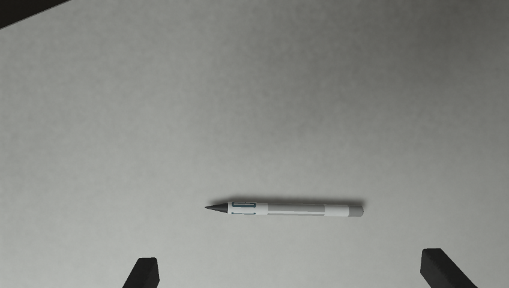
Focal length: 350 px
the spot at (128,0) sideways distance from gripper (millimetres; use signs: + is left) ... 100
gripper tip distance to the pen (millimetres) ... 94
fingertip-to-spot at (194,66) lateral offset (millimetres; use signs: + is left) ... 55
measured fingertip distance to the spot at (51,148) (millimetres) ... 171
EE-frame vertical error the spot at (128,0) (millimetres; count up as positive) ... 115
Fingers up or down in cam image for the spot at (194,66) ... up
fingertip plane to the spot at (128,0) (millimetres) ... 136
